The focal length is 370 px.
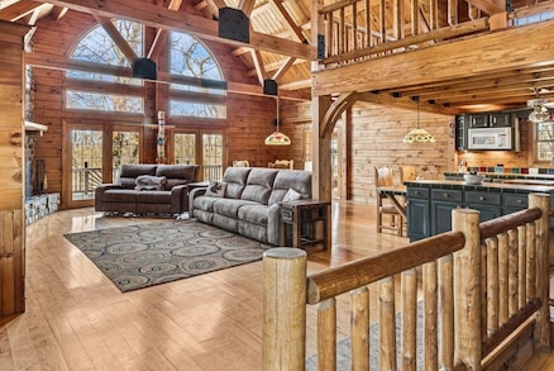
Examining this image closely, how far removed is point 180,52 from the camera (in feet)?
33.4

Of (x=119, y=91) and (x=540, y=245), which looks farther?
(x=119, y=91)

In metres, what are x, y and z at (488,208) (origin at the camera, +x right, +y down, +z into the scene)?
(2.56, 0.26, 4.47)

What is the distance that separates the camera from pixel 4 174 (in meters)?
2.95

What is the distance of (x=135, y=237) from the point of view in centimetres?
578

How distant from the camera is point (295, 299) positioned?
1202 millimetres

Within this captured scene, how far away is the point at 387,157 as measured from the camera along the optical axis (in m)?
9.05

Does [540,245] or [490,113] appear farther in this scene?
[490,113]

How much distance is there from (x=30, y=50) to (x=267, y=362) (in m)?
8.13

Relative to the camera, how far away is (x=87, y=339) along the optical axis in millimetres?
2756

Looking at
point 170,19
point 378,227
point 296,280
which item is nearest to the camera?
point 296,280

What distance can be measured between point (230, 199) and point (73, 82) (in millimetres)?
5303

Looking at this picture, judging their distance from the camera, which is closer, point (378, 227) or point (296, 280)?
point (296, 280)

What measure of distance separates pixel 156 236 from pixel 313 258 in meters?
2.56

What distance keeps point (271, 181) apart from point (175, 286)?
272 centimetres

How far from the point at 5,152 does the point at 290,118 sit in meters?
9.81

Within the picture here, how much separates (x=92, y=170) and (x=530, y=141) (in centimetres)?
961

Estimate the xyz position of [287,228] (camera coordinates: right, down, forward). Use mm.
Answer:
(153, 576, 5189)

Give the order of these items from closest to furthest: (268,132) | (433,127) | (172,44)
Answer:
(433,127), (172,44), (268,132)

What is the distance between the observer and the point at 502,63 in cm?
332

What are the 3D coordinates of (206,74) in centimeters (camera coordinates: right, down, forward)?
(-205, -328, 1066)

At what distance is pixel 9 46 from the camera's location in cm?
285

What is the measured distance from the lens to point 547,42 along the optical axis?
3052 mm
